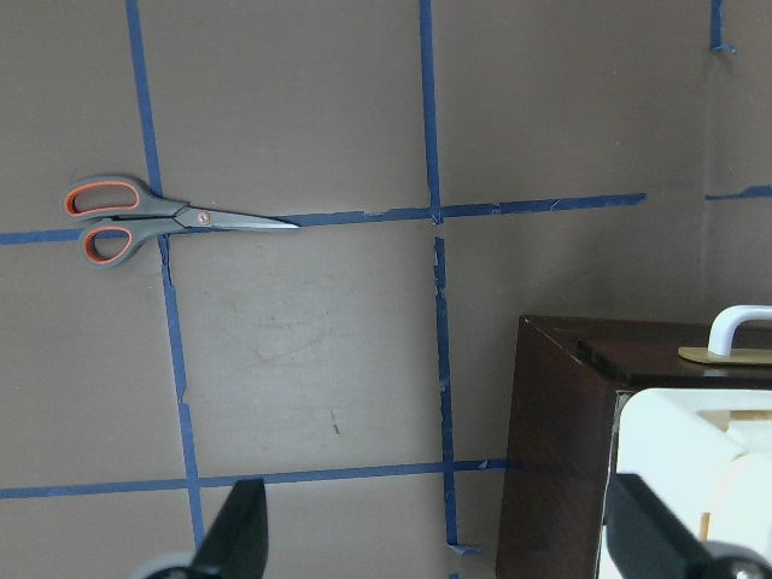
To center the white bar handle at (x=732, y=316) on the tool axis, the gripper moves 19.9 cm right and 2.2 cm up.
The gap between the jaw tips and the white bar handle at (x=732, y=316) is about 27.2 cm.
